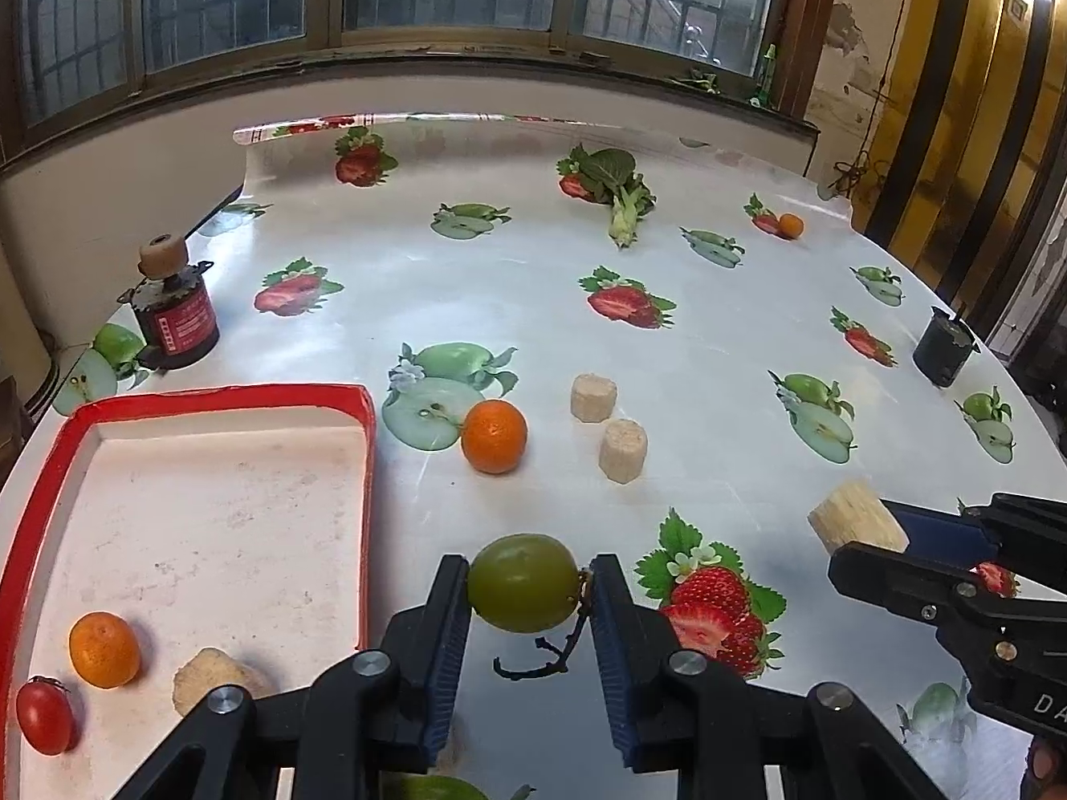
- So how far away from us is the black cup in this picture in cm? No need to be exact. Don't use digits.
- thirty-six centimetres
- Estimate depth: the leafy green vegetable. Answer in cm. No need to be exact. Don't use digits.
- forty-eight centimetres
- In terms of distance to the camera, which is greater: the green grape or the small orange?
- the small orange
- How wide does the green grape measure in cm? No need to be exact. Don't use digits.
- three centimetres
- How far is the red tray from where the picture was taken in cm? No need to be exact. Don't use digits.
- twenty-one centimetres
- What distance separates the cork lid from the camera in cm? No need to be exact. Don't use digits.
- twenty-four centimetres
